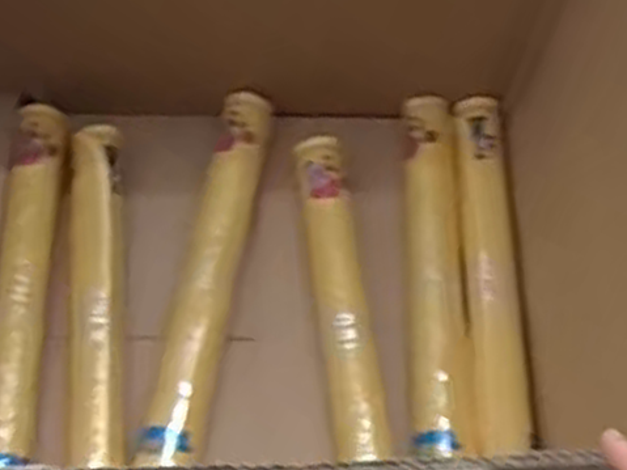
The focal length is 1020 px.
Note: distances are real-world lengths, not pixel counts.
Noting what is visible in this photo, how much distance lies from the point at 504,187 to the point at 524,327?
179mm

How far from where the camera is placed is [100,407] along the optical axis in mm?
1060

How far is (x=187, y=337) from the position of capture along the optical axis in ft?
3.646

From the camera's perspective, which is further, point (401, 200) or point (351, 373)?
point (401, 200)

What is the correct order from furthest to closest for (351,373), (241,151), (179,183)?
1. (179,183)
2. (241,151)
3. (351,373)

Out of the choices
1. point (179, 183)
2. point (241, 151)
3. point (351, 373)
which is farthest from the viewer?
point (179, 183)

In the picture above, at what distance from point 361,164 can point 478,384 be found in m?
0.361

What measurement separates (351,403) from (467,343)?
0.150 meters

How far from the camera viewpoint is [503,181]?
1.240 meters

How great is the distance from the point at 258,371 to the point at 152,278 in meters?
0.241

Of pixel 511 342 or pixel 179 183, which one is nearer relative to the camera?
pixel 511 342

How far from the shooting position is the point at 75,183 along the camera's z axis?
1.194 metres

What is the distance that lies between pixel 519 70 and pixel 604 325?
32.6 centimetres

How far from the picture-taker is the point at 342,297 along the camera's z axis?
1.153m

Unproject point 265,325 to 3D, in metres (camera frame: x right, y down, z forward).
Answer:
(-0.055, 0.102, 1.155)

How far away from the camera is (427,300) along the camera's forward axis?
1.154 metres

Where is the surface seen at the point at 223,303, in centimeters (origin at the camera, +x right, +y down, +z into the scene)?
(-10.2, 7.7, 115.4)

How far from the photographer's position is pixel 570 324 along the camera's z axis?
3.710 feet

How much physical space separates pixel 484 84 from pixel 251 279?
0.399 metres

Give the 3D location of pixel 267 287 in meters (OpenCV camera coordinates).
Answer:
(-0.052, 0.060, 1.167)

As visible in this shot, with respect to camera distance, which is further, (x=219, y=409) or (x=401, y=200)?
(x=401, y=200)

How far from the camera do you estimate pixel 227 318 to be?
3.771 ft

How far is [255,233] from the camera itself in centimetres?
119.6
